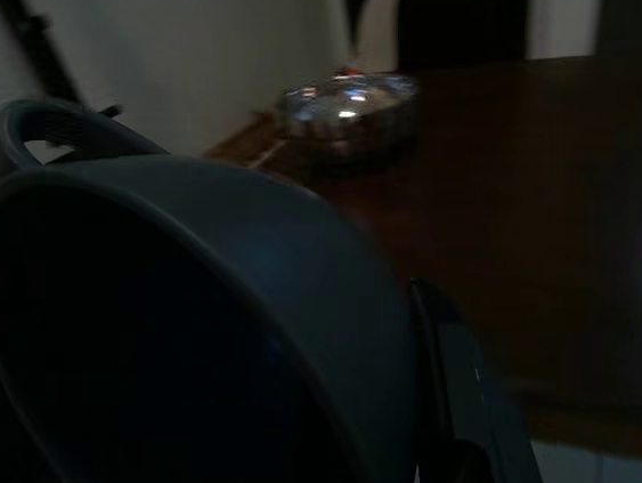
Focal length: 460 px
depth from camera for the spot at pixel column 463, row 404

approximately 68 mm

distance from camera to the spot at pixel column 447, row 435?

approximately 65 mm

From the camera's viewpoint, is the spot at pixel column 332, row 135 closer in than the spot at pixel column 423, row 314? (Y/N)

N

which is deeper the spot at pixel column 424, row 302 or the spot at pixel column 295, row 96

the spot at pixel column 295, row 96

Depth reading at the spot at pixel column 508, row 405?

approximately 69 mm

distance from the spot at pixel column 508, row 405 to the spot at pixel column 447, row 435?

approximately 12 mm

